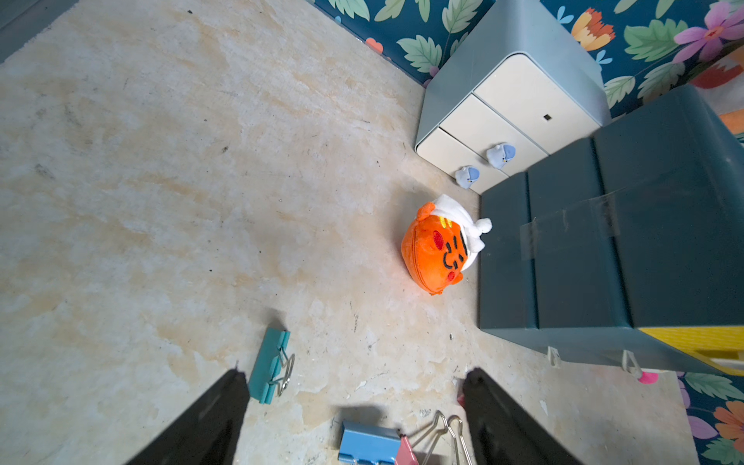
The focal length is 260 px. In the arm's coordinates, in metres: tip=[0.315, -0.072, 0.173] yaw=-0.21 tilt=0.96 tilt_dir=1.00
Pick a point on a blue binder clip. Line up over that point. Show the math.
Blue binder clip: at (272, 359)
Going straight down, the gripper lands at: (283, 364)
Gap right in the picture ≈ -0.008 m
Gap up in the picture ≈ 0.004 m
Picture right, in the arm's axes = (cos(yaw), sin(yaw)) = (cos(-0.21), sin(-0.21)) = (0.978, -0.208)
Picture up, in the arm's axes = (-sin(yaw), cos(yaw)) = (0.208, 0.978)
Move = gap right · picture right + gap up · picture up = -0.008 · (0.978, -0.208) + 0.004 · (0.208, 0.978) = (-0.007, 0.006) m
Target = tip + move = (0.315, -0.072) + (-0.007, 0.006) = (0.308, -0.066) m
Length of the move = √((-0.007)² + 0.006²) = 0.009 m
Lined up already (within 0.02 m)? 0.009 < 0.02, so yes
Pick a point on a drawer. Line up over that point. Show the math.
Drawer: at (517, 89)
Going straight down, the gripper lands at: (283, 364)
Gap right in the picture ≈ 0.193 m
Gap up in the picture ≈ 0.252 m
Picture right, in the arm's axes = (cos(yaw), sin(yaw)) = (cos(-0.21), sin(-0.21)) = (0.978, -0.208)
Picture up, in the arm's axes = (-sin(yaw), cos(yaw)) = (0.208, 0.978)
Move = gap right · picture right + gap up · picture up = 0.193 · (0.978, -0.208) + 0.252 · (0.208, 0.978) = (0.241, 0.206) m
Target = tip + move = (0.315, -0.072) + (0.241, 0.206) = (0.556, 0.134) m
Length of the move = √(0.241² + 0.206²) = 0.317 m
Lined up already (within 0.02 m)? 0.317 ≥ 0.02, so no
